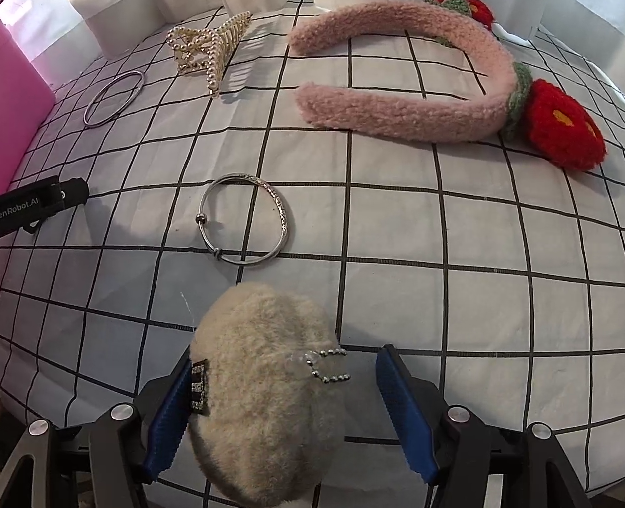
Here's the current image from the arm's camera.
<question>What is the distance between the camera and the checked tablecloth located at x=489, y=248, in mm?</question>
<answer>132</answer>
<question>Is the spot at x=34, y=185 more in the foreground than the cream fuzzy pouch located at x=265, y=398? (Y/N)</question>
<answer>N</answer>
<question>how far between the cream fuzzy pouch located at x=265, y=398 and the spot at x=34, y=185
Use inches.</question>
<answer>6.2</answer>
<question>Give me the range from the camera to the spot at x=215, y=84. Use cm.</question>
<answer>17.0</answer>
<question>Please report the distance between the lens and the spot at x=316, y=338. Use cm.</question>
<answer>9.0</answer>
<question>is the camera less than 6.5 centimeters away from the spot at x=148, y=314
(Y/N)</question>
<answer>N</answer>
